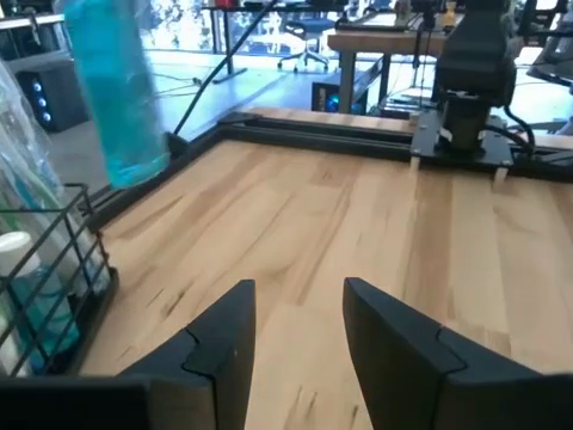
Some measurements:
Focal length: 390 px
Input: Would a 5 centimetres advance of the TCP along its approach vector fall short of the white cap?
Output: yes
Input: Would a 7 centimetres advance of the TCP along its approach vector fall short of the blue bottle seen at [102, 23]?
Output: no
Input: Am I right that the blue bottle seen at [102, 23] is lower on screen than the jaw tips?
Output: no
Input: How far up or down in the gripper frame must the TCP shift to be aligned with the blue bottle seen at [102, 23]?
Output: up 7.2 centimetres
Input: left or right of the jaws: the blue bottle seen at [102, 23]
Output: left
